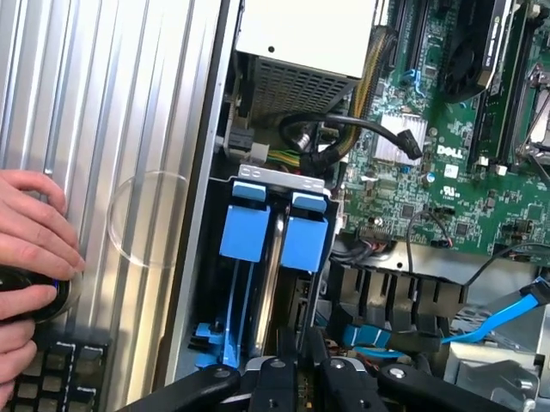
Seen from the camera, which is farther off, the spot at [393, 83] or the disk near [275, 272]?
=> spot at [393, 83]
From where this photo was taken, how far away is the ribbed metal table near [103, 103] (metres)? Digits only.
=> 0.316
what depth is the keyboard near [59, 374] at
Use metres. Digits only.
=> 0.291
How much is the distance from the spot at [399, 16] to the disk near [275, 272] (metres)? Digits only.
=> 0.271
Along the viewing direction, how far away is the spot at [399, 16] (metres)? Digits only.
=> 0.307
Tell me: the spot at [125, 63] or the spot at [206, 305], which is nearer the camera?
=> spot at [206, 305]
The spot at [63, 165] — depth (metres)? Digits only.
=> 0.315
how far away is the keyboard near [59, 374] from the ribbed metal table near [103, 103]
Use metres. Digits only.
=> 0.247
